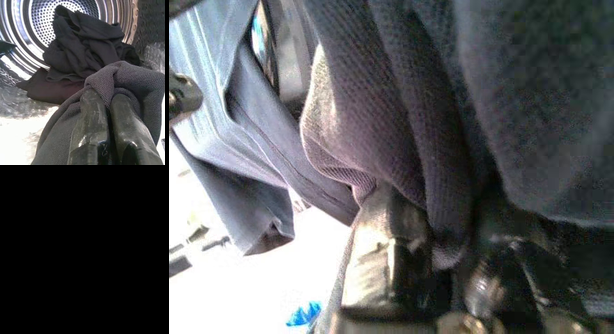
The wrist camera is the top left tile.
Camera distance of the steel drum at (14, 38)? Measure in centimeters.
57.4 cm

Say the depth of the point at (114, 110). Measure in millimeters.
70 mm

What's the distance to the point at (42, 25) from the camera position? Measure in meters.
0.620 m

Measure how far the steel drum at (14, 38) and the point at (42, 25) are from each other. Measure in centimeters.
13.4 cm

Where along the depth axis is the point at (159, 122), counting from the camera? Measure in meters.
0.088 m

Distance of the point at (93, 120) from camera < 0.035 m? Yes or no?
no

